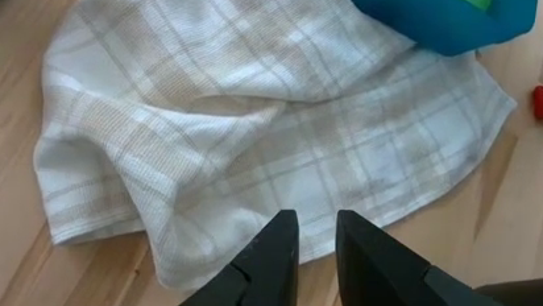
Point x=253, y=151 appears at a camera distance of 11.2 in.
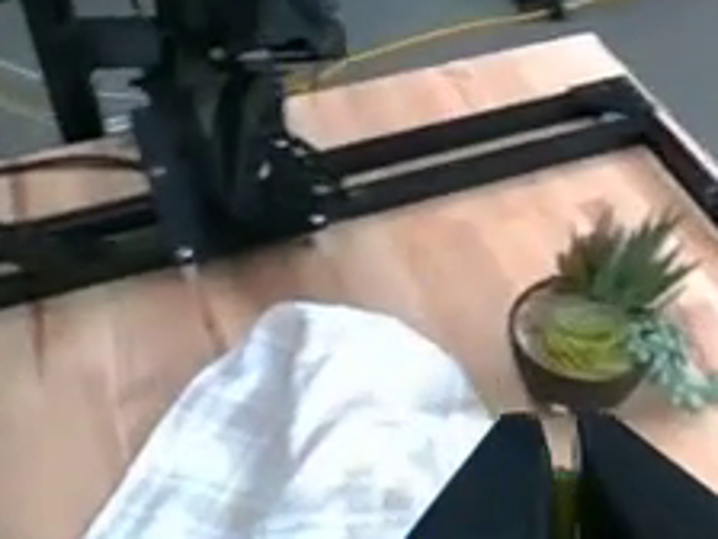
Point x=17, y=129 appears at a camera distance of 91.0 in.
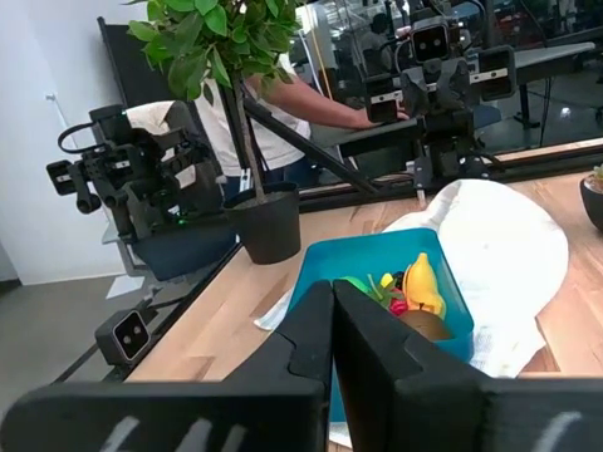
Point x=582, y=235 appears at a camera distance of 18.8 in.
